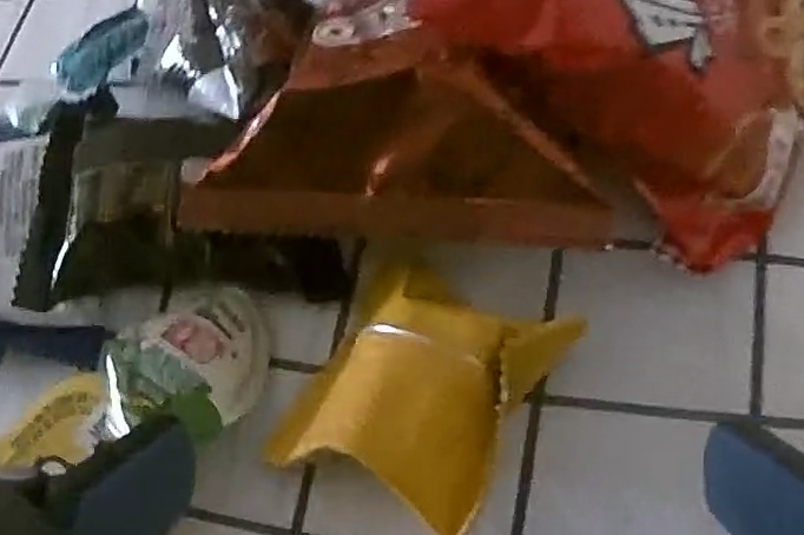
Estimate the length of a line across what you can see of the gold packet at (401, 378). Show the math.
Physical size ≈ 3.9 cm
Endpoints: (341, 343), (498, 434)
Size in the image = √((498 - 341)² + (434 - 343)²) = 181 px
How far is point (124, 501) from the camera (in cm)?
10.4
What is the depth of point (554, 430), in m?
0.185
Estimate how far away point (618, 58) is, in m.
0.158
